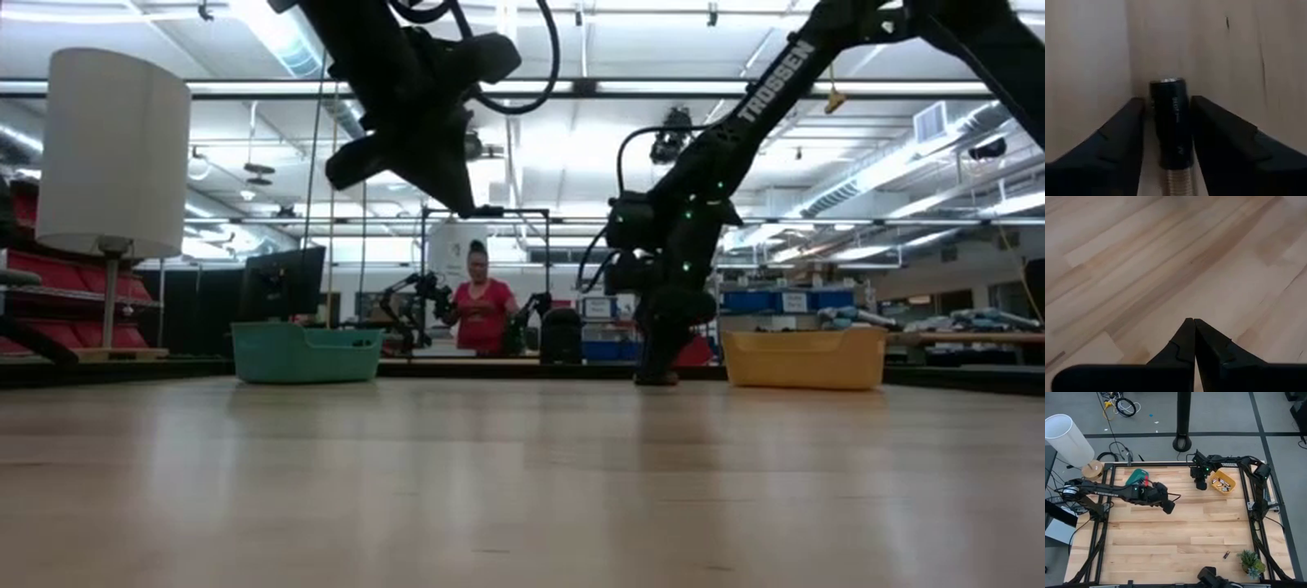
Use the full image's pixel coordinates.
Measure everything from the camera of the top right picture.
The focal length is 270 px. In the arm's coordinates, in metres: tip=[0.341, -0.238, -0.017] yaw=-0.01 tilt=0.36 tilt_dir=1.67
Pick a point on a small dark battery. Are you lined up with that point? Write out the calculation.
Small dark battery: pixel (1170, 116)
Going straight down, the gripper lands at: (1164, 106)
Offset right in the picture ≈ 0.002 m
Offset up in the picture ≈ 0.000 m
Picture right, in the arm's axes = (cos(yaw), sin(yaw)) = (cos(-0.01), sin(-0.01)) = (1.000, -0.010)
Picture up, in the arm's axes = (-sin(yaw), cos(yaw)) = (0.010, 1.000)
Move = offset right × picture right + offset up × picture up = 0.002 × (1.000, -0.010) + 0.000 × (0.010, 1.000) = (0.002, 0.000) m
New position = tip + move = (0.341, -0.238) + (0.002, 0.000) = (0.343, -0.238) m
Distance to move = √(0.002² + 0.000²) = 0.002 m
Lined up (within 0.02 m)? 0.002 < 0.02, so yes
